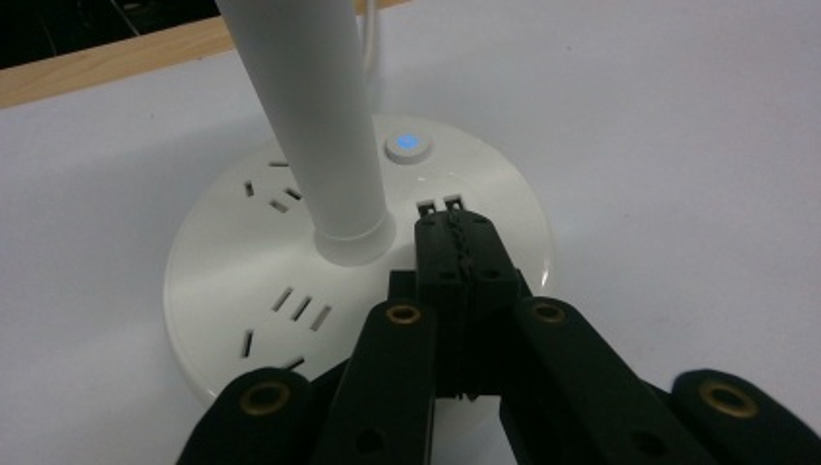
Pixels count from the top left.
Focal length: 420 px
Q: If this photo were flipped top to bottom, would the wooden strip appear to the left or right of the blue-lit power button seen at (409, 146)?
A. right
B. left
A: B
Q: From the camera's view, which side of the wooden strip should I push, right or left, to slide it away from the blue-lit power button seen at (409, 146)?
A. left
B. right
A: B
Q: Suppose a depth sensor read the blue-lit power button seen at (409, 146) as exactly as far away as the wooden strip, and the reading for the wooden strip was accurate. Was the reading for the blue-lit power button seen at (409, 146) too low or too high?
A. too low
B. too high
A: B
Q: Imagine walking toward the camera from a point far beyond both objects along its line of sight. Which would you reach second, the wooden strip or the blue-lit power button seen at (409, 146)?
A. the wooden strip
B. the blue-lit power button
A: B
